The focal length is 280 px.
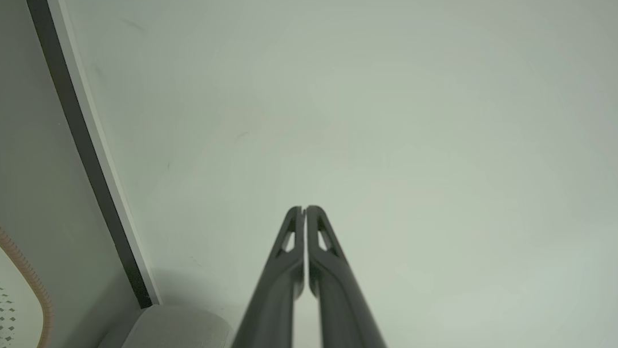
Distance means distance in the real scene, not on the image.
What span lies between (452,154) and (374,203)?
7.90 inches

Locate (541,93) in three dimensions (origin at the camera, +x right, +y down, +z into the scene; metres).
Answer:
(0.470, -0.163, 0.575)

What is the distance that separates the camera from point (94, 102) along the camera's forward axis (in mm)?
560

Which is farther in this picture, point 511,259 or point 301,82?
point 511,259

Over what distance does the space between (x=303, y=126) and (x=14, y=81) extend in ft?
1.717

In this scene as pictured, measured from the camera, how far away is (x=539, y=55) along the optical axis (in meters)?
0.544

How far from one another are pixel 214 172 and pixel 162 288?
442mm

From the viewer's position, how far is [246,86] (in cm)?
55.6

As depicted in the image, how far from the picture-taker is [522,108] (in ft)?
1.930

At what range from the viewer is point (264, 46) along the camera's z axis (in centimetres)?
52.9

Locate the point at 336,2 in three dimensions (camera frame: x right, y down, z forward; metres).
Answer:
(0.048, -0.299, 0.502)

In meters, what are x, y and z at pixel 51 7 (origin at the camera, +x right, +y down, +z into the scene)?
(-0.462, -0.300, 0.477)

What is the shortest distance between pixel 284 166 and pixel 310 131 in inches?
3.89

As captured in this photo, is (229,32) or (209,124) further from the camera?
(209,124)

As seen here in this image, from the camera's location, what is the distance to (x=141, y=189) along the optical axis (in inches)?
25.58

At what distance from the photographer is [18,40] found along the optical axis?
46.0 cm

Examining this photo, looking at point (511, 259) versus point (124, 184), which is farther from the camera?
point (511, 259)

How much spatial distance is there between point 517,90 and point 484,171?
17.9 cm

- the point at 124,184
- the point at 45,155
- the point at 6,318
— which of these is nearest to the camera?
the point at 6,318

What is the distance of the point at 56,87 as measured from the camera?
0.537 meters

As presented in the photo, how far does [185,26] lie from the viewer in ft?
1.671

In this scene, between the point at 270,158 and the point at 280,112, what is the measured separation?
0.344 feet

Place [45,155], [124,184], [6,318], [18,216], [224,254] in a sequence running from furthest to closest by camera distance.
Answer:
[224,254]
[124,184]
[45,155]
[18,216]
[6,318]
